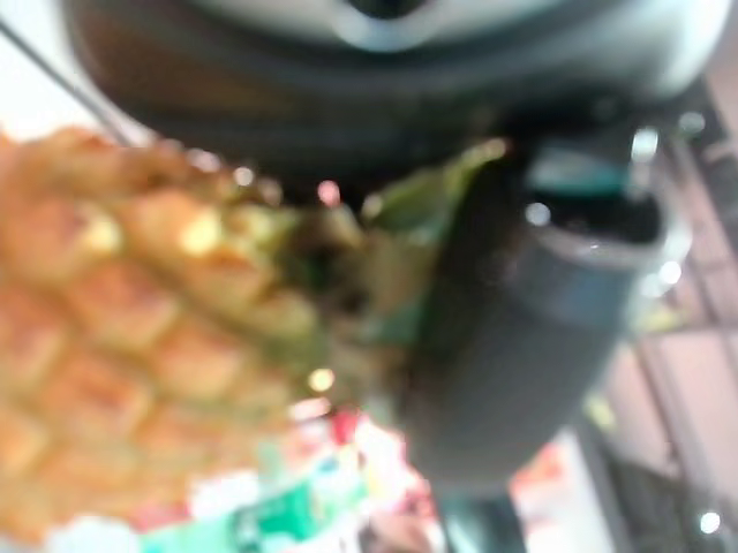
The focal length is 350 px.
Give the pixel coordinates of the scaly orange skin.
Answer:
(128, 334)

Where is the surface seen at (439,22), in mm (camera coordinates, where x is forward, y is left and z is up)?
(43, -7, 33)

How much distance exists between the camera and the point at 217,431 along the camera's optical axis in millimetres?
72

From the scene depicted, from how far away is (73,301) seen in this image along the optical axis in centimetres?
6.1

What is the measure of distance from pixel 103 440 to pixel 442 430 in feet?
0.21

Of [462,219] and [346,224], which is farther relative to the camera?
[346,224]

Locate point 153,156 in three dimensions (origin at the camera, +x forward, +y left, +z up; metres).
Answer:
(0.068, 0.045, 0.026)

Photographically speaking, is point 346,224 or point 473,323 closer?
point 473,323

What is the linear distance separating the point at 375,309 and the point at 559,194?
0.122ft

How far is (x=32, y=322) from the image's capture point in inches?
2.34

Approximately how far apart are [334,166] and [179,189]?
0.096 ft

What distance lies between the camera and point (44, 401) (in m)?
0.06

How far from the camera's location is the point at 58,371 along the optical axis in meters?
0.06

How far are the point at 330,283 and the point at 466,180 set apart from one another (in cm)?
3.4

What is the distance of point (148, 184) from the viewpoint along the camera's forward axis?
65 mm

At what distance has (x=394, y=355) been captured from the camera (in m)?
0.07

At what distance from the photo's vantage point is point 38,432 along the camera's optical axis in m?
0.06
